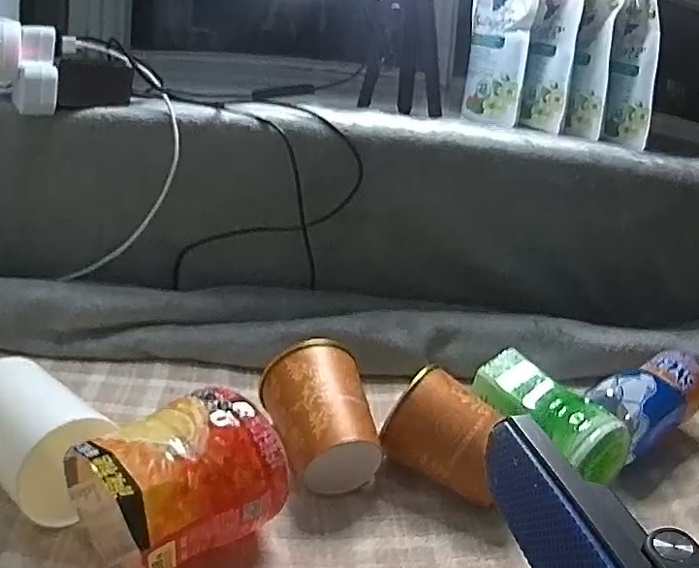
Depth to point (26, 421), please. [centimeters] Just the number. 27
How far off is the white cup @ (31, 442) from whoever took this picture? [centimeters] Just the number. 26
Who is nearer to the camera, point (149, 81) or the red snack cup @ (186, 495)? red snack cup @ (186, 495)
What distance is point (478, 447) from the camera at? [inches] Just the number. 13
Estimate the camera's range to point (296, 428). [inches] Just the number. 14
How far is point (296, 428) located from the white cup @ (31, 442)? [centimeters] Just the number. 16
